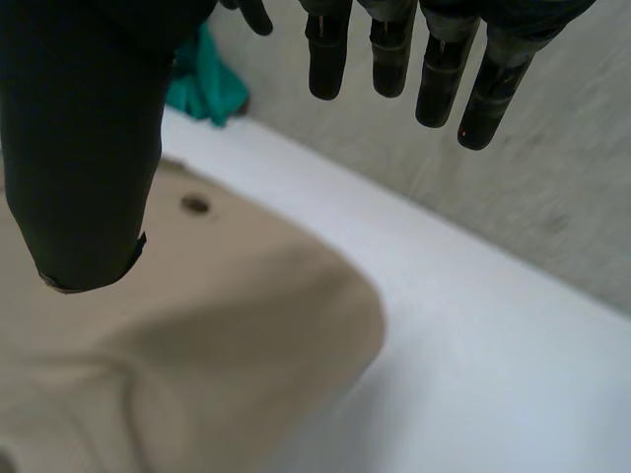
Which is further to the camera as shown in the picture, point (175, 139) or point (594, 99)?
point (175, 139)

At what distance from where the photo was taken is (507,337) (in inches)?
14.52

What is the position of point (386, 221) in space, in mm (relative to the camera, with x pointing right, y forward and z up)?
(104, 543, 17)

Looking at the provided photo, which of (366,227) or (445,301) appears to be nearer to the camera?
(445,301)

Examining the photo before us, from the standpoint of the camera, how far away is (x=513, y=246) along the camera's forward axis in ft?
1.928

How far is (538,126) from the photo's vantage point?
1.754ft

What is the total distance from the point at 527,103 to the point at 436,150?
141 millimetres

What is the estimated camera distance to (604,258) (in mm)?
523

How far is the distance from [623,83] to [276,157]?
1.595ft

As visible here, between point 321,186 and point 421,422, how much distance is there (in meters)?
0.390

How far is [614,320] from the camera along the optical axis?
0.495 metres

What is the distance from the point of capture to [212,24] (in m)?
0.843

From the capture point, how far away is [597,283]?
1.748ft

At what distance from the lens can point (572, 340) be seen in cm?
40.5

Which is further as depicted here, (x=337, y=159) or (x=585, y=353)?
(x=337, y=159)

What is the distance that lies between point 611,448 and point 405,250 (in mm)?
256

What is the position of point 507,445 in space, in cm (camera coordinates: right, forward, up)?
(12.7, 25.1, -13.9)

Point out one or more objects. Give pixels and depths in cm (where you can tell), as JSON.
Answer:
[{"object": "tan cloth", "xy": [178, 346]}, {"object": "green cloth", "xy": [202, 85], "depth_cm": 76.2}]
